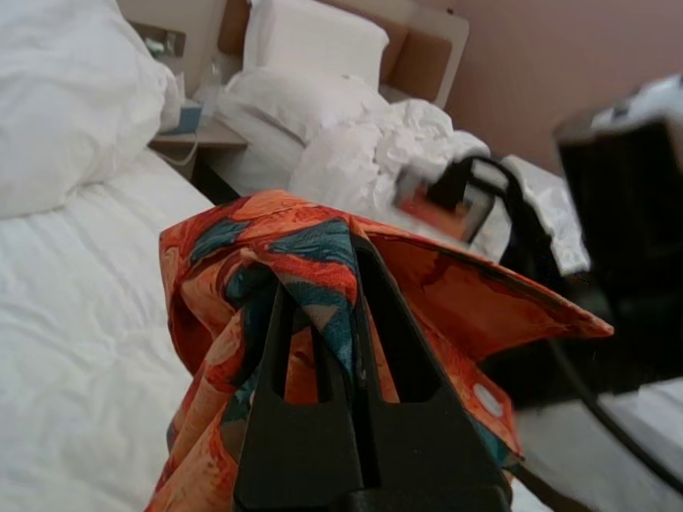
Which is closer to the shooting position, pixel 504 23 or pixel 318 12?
pixel 318 12

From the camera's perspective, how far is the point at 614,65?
2.13 m

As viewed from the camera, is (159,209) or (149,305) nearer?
(149,305)

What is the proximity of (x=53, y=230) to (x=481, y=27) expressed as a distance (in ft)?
7.20

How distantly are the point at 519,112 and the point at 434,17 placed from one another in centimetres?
55.8

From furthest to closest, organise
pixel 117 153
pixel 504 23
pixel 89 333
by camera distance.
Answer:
pixel 504 23
pixel 117 153
pixel 89 333

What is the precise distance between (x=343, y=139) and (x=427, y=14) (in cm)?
118.1

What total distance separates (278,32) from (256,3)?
135 mm

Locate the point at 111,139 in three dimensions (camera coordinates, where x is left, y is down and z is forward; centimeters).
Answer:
(44.5, -22.6, 96.0)

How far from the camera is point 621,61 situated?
211.1 cm

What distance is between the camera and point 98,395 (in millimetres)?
559

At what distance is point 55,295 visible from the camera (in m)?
0.67

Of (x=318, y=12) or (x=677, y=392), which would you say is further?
(x=318, y=12)

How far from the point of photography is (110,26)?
3.528 feet

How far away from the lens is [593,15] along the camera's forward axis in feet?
7.04

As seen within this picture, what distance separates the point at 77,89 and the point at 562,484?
125.8 cm

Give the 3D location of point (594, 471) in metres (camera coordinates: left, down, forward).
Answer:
(-0.511, 0.440, 1.090)

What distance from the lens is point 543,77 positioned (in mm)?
2288

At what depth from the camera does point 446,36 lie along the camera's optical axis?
89.20 inches

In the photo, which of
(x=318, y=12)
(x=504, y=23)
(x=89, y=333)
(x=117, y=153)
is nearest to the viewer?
(x=89, y=333)

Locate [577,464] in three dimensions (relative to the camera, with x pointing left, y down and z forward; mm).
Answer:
(-486, 436, 1111)

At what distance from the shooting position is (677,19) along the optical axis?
1990 millimetres

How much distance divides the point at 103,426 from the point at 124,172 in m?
0.69
